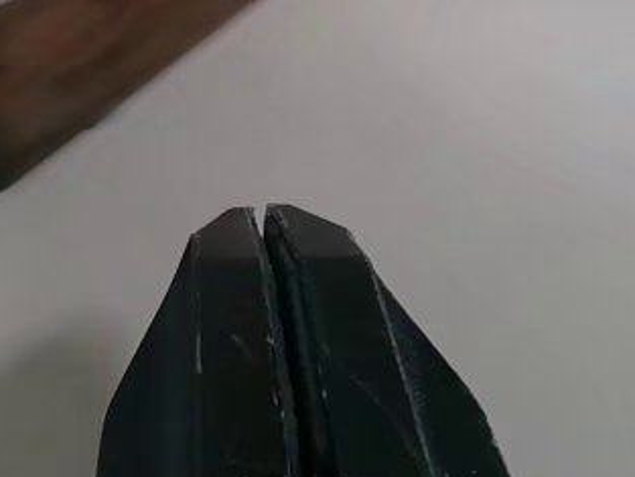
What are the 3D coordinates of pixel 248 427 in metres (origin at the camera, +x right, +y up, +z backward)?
(-0.005, -0.014, -0.063)

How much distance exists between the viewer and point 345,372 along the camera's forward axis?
0.07 meters

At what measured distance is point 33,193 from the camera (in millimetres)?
145

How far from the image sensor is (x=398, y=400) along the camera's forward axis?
2.65 inches

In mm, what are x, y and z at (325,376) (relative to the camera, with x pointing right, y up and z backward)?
(0, -11, -67)

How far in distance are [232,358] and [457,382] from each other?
1.9 cm

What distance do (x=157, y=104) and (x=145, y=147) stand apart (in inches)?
0.51

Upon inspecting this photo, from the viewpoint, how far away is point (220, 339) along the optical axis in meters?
0.07

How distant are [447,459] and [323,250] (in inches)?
0.95

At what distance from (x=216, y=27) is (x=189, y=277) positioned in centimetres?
11.8

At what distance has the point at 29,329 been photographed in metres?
0.13

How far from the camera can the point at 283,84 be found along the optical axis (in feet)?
0.58

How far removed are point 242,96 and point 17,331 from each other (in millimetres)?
74

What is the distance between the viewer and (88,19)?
0.15 meters

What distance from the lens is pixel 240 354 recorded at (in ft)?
0.23

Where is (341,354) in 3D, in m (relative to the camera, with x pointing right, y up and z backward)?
(0.002, -0.010, -0.070)

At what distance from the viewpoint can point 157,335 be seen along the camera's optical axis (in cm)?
7.3
